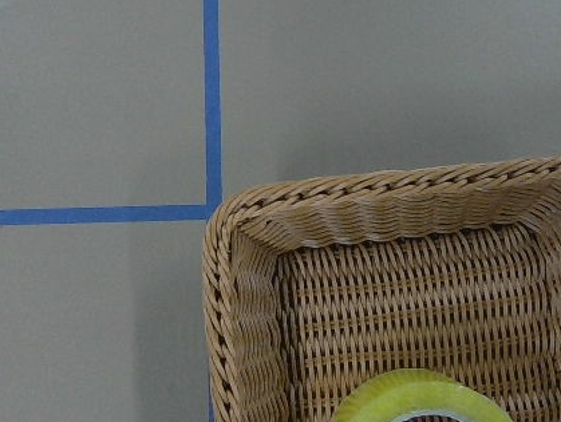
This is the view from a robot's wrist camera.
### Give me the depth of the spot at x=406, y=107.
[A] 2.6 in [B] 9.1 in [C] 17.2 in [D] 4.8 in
C

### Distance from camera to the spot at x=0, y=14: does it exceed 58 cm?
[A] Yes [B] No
B

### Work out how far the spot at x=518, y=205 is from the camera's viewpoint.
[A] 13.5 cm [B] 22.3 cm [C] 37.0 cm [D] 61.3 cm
C

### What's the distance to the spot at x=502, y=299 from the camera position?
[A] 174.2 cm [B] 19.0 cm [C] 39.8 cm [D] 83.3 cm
C

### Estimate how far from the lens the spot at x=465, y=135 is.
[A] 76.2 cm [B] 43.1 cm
B

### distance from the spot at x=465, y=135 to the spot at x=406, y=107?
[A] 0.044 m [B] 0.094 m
A

